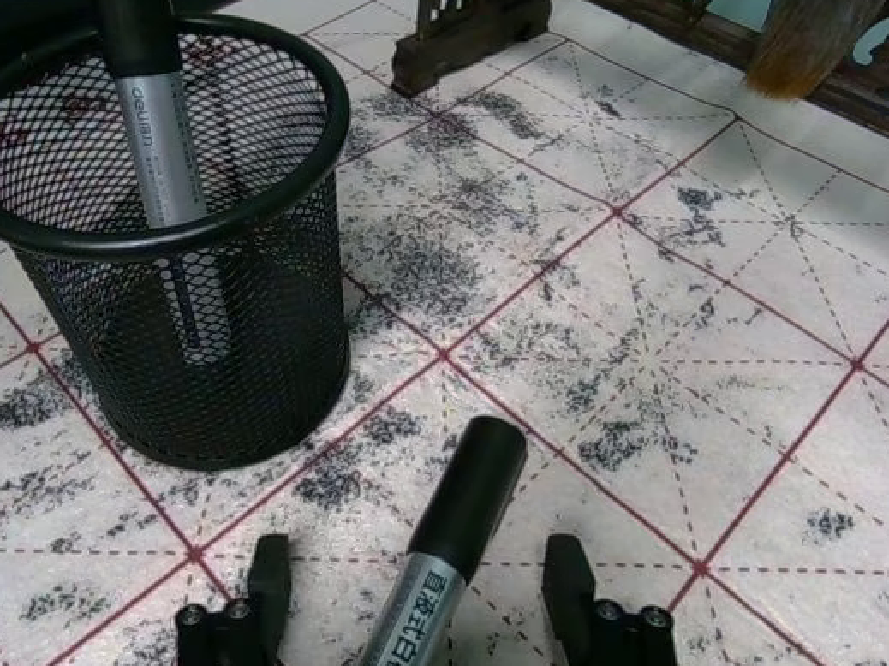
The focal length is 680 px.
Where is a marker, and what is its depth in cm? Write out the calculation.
Location: (446, 536)
Edge pixels: (407, 551), (469, 580)
Apparent span = sqrt((469 - 407)^2 + (580 - 551)^2) = 68 px
Real span: about 1.7 cm
Distance = focal length * real span / apparent span = 680 * 1.7 / 68 = 17.0 cm
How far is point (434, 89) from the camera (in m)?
0.321
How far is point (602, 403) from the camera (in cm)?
21.6
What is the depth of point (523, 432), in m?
0.194
